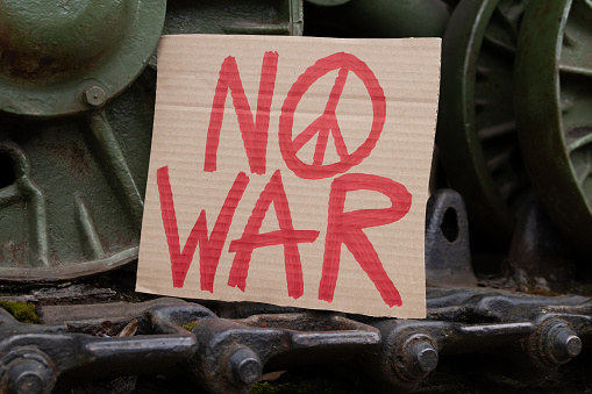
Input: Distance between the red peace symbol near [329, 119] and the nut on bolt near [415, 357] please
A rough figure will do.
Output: 283 millimetres
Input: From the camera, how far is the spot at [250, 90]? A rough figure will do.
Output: 1206 millimetres
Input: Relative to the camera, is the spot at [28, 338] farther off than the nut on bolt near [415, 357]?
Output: No
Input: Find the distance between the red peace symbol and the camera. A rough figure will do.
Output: 1192 millimetres
